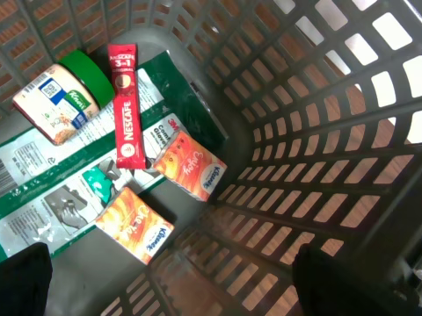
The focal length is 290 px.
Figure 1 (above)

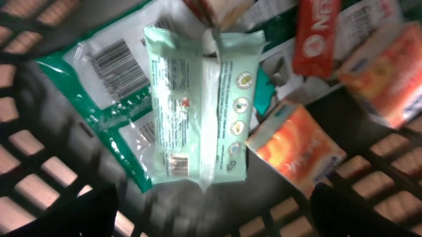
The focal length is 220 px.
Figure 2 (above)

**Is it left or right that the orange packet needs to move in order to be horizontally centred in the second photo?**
Left

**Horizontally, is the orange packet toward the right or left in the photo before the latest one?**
Left

